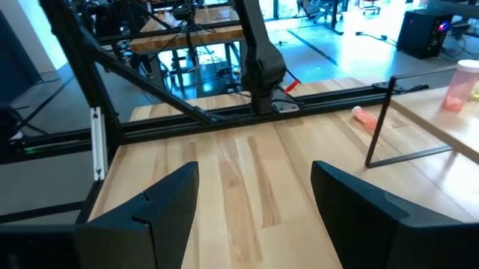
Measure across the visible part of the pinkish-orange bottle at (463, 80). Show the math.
Physical size ≈ 6.5 cm
Opposite edges: (452, 110), (472, 60)
Size in the image = √((472 - 452)² + (110 - 60)²) = 54 px
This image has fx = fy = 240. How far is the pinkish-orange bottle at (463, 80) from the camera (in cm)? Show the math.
Distance from the camera = focal length · physical size / size in the image = 240 · 6.5 / 54 = 28.9 cm
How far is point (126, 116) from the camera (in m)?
0.685
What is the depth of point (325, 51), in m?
3.238
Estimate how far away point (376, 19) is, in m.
4.066
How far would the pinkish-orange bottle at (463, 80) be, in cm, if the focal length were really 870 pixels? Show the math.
Distance from the camera = focal length · physical size / size in the image = 870 · 6.5 / 54 = 104.7 cm
